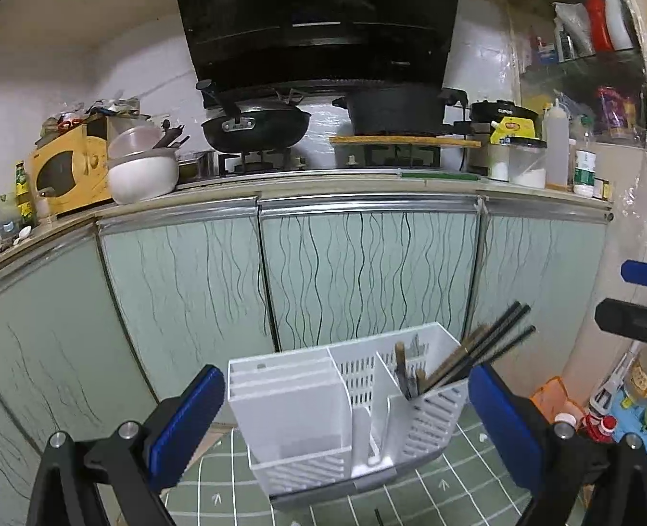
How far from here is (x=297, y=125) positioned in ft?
2.533

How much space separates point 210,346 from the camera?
0.685 meters

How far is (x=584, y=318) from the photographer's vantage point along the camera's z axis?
606mm

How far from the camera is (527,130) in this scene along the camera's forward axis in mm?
684

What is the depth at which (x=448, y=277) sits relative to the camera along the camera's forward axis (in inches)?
23.44

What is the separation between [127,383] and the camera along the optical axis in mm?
662

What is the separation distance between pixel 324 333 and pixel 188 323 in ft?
1.106

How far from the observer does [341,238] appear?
58.1 centimetres

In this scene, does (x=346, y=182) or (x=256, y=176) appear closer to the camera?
(x=346, y=182)

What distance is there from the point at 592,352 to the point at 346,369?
80.9 cm

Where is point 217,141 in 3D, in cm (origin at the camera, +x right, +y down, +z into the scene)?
(-29.7, -33.9, 73.8)

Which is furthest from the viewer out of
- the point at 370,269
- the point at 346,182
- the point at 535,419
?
the point at 370,269

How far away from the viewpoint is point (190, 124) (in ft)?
3.407

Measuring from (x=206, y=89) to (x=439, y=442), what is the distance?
694mm

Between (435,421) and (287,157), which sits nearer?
(435,421)

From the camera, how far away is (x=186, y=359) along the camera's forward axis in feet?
2.316

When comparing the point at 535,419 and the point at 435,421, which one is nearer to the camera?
the point at 535,419

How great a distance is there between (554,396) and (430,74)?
1112 millimetres

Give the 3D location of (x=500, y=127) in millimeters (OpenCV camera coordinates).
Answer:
(521, -425, 713)

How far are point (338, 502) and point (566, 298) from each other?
73.2 centimetres

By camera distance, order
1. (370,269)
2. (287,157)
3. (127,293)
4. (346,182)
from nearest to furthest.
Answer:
(346,182)
(370,269)
(127,293)
(287,157)

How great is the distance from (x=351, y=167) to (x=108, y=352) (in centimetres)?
79.1

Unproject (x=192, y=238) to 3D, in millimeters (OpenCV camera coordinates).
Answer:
(-281, -55, 591)
